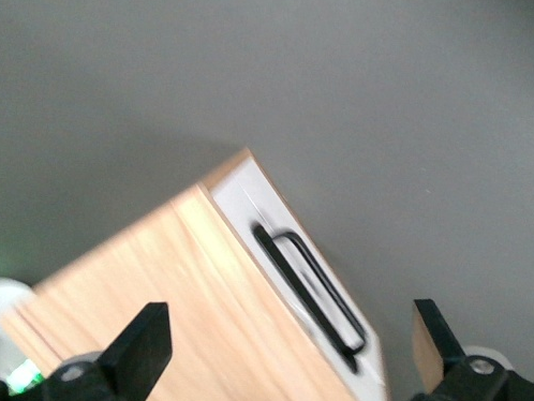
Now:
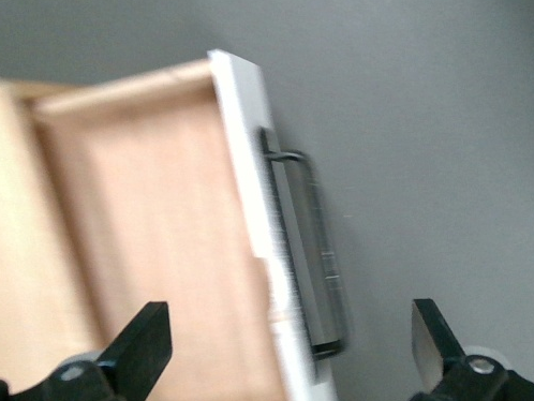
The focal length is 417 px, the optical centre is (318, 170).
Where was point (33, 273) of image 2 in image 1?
[262, 311]
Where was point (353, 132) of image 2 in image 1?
[412, 126]
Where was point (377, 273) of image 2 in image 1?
[463, 227]
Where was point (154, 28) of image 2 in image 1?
[224, 94]
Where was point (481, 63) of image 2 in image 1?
[497, 42]
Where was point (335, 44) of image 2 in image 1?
[378, 62]
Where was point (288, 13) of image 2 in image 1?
[333, 49]
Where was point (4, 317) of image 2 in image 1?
[247, 349]
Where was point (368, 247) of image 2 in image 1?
[449, 209]
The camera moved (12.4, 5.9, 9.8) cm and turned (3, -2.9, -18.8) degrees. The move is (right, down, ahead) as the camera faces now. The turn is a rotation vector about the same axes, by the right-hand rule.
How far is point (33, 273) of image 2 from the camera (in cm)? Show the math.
Match in image 1: (262, 311)
Lens distortion: small
With the camera's turn undone = (262, 311) rotated by (-3, 2.9, 18.8) degrees = (236, 312)
Shift in x = 236 - 33 = 203 px
Pixels from centre = 236 - 318 = -82 px
Depth = (focal length × move right - pixels from centre × move ahead) / shift = (417 × 12.4 - (-82) × 9.8) / 203 = (5170.8 - (-803.6)) / 203 = 5974.4 / 203 = 29.4 cm
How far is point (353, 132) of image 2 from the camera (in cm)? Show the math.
Match in image 1: (412, 126)
Lens distortion: small
With the camera's turn undone = (412, 126) rotated by (-3, 2.9, 18.8) degrees = (440, 184)
Shift in x = 440 - 353 = 87 px
Pixels from centre = 440 - 318 = 122 px
Depth = (focal length × move right - pixels from centre × move ahead) / shift = (417 × 12.4 - 122 × 9.8) / 87 = (5170.8 - 1195.6) / 87 = 3975.2 / 87 = 45.7 cm
